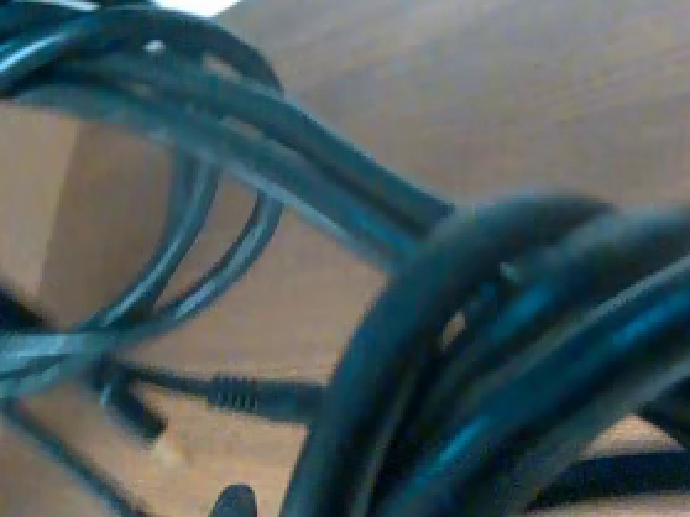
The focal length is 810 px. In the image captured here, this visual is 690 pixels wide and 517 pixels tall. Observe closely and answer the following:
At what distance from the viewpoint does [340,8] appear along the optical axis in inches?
28.03

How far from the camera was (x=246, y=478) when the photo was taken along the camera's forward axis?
609 millimetres

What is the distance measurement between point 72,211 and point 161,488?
44.5 centimetres

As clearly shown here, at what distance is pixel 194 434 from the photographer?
0.673 m

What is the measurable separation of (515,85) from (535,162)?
0.206 feet

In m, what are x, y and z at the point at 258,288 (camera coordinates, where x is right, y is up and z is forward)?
(-0.074, -0.025, 0.671)

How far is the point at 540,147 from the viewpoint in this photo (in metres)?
0.509

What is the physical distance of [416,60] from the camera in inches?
24.28

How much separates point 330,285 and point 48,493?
0.431 metres

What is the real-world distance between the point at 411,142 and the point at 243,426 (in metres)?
0.255

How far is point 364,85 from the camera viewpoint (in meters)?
0.655

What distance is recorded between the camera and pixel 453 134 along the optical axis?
56.7 cm

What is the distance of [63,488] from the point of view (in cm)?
80.6

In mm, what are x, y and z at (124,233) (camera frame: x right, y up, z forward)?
(-245, 28, 875)

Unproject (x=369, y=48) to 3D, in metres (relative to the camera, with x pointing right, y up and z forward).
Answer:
(0.019, 0.174, 0.665)

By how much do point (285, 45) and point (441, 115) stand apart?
239mm

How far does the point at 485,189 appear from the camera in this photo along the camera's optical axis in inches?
20.86

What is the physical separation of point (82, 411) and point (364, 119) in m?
0.432
